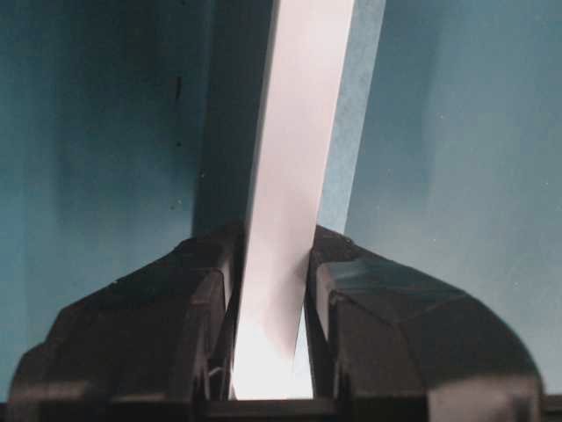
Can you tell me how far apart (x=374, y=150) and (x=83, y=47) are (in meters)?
0.086

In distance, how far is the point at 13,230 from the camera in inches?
6.32

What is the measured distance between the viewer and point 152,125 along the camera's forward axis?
154 millimetres

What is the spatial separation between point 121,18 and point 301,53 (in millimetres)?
59

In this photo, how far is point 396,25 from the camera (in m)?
0.155

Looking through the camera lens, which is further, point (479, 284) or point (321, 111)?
point (479, 284)

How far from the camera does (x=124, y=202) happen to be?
0.522 feet

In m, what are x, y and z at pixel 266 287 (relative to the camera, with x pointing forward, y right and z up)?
(0.128, -0.001, -0.018)

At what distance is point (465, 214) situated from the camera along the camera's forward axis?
17.2 centimetres

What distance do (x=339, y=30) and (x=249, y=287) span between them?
59 millimetres

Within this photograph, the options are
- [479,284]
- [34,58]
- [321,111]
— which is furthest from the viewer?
[479,284]

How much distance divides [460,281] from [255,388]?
0.262 ft

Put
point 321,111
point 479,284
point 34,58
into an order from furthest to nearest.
point 479,284 > point 34,58 > point 321,111

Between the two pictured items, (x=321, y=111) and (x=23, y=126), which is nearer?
(x=321, y=111)

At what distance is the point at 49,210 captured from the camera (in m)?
0.159

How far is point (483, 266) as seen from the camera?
177mm

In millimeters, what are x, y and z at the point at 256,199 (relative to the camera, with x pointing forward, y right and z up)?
(122, -3, 2)

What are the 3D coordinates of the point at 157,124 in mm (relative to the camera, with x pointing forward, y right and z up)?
(154, -31, 23)

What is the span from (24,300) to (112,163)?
1.99 inches

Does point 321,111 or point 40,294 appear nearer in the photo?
point 321,111

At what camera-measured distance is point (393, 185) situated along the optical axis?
169 millimetres

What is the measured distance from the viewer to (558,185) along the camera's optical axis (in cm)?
17.0

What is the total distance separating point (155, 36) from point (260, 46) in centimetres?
2.8
